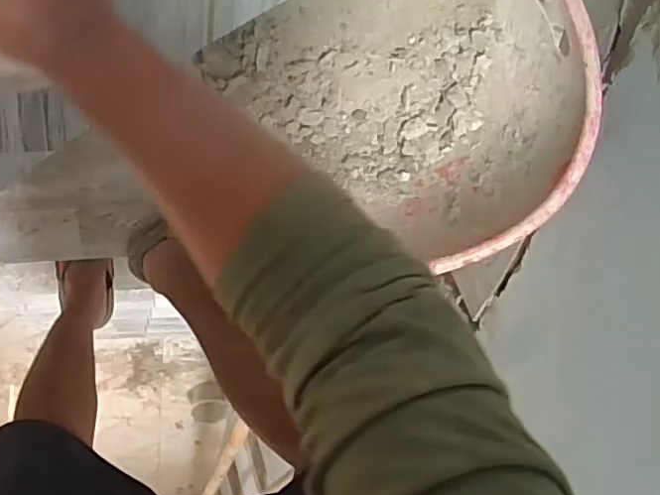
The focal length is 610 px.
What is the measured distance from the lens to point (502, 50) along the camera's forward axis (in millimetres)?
697

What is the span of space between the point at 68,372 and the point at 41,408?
85 millimetres

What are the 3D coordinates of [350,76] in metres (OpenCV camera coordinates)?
(0.033, -0.195, 0.693)

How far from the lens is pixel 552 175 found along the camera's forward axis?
0.709 m

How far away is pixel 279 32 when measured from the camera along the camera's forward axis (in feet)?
2.058

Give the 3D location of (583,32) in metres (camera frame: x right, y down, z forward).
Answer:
(0.291, -0.231, 0.595)

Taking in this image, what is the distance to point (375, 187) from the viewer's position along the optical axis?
779 mm

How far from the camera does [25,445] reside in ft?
1.813

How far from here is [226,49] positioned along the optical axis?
0.629 meters

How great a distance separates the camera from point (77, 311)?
0.879 metres

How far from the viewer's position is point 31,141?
44.5cm

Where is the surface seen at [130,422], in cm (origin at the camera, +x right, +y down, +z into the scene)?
(-120.0, 107.5, 347.5)

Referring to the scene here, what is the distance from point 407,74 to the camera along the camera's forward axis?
69.9cm
